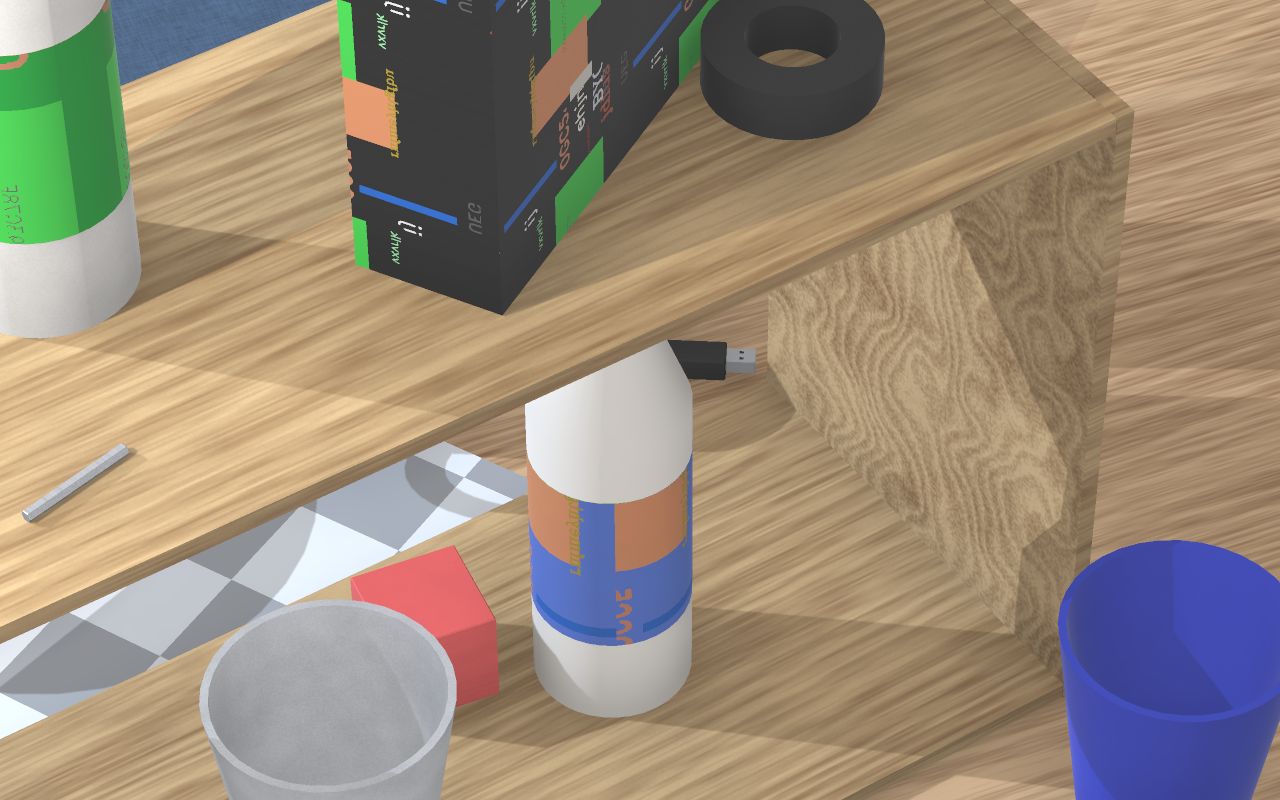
Between the plug located at 712,359 and the spot at 470,140, the one closer to the camera is the spot at 470,140.
The distance between the lens and the bottle located at 613,535 is 1.5 meters.
From the camera's viewpoint, the farther of the spot at 302,457 and the spot at 1225,609 is the spot at 1225,609.
The spot at 19,649 is at a depth of 1.6 meters.
The spot at 908,539 lies at roughly 1.7 meters from the camera.
The scene depth at the spot at 722,319 is 1.8 meters.
